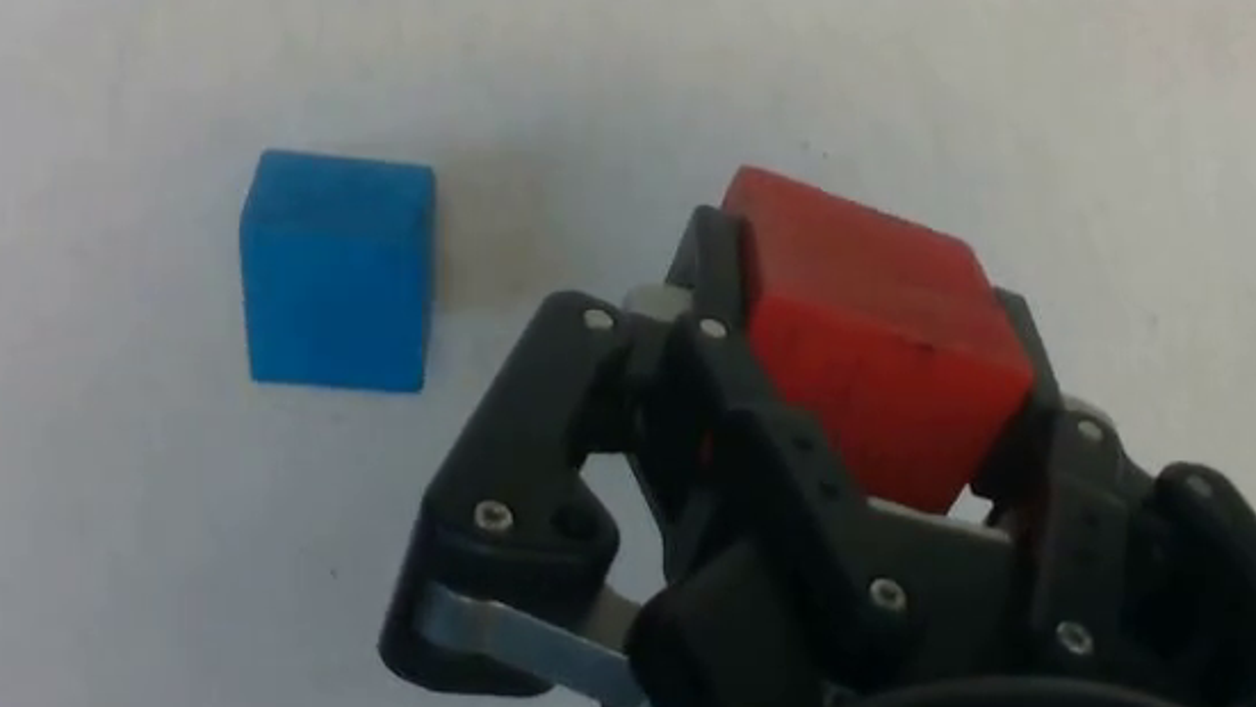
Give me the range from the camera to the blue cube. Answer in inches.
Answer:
roughly 14.9 in
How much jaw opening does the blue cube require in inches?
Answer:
roughly 2.0 in
